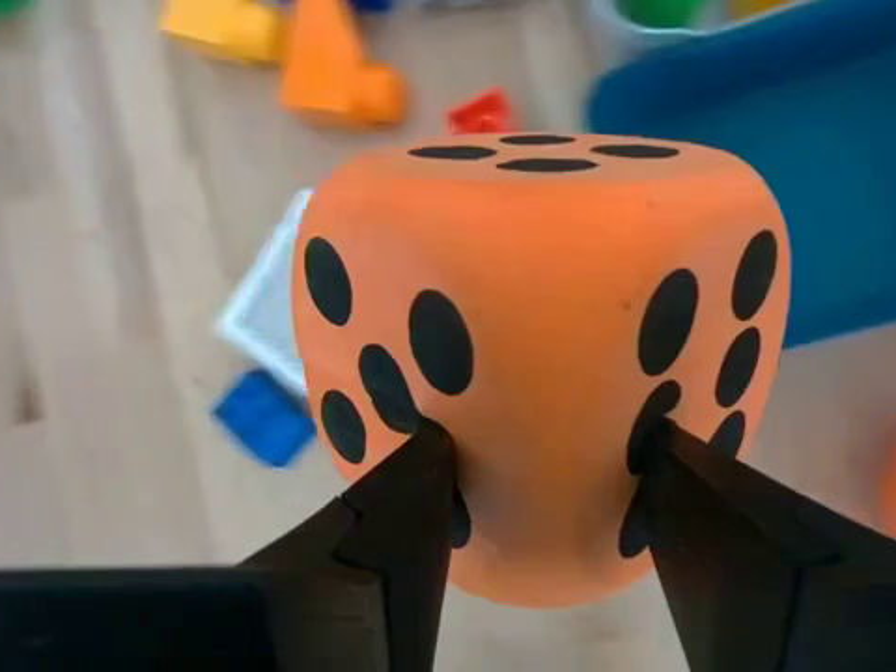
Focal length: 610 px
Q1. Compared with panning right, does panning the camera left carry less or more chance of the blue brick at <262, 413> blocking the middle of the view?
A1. more

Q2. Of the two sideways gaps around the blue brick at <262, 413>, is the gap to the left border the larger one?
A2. no

